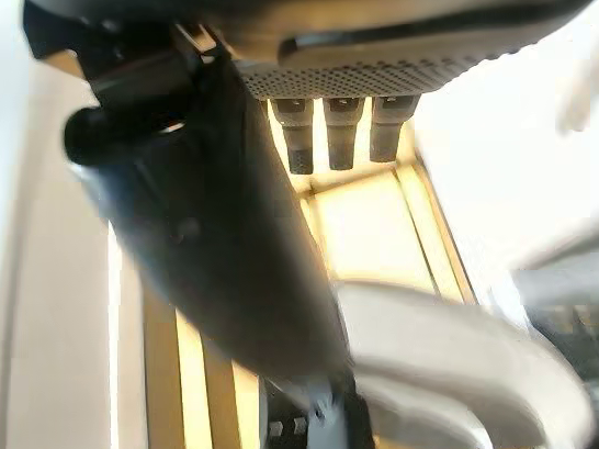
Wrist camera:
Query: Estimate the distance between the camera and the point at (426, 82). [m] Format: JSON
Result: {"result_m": 0.073}
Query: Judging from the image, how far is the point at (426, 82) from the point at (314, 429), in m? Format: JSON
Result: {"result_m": 0.101}
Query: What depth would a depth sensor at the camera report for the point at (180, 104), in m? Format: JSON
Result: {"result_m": 0.049}
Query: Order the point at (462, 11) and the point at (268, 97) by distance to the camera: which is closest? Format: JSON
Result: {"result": "point at (462, 11)"}
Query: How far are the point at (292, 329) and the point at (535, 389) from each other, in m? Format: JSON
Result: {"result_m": 0.167}
